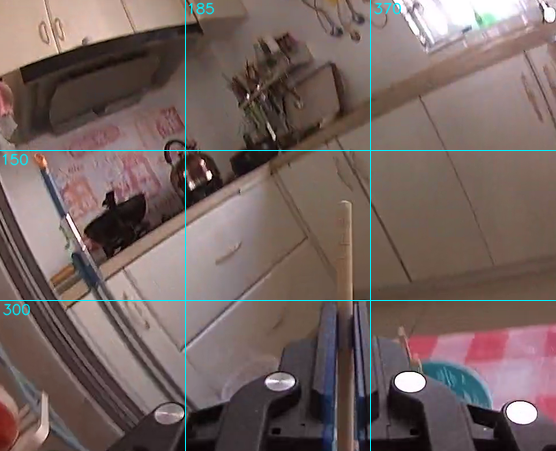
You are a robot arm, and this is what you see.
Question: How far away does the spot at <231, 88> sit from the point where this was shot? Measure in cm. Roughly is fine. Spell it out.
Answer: two hundred four centimetres

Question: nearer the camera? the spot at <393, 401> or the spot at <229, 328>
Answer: the spot at <393, 401>

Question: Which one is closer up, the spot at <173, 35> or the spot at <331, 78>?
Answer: the spot at <173, 35>

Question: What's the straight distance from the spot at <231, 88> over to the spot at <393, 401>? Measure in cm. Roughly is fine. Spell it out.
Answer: two hundred eighteen centimetres

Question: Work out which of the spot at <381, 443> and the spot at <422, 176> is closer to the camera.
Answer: the spot at <381, 443>

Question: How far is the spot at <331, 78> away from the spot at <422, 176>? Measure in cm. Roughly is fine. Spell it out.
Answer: eighty-four centimetres

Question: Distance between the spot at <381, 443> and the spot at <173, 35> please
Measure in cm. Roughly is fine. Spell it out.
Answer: one hundred seventy-two centimetres

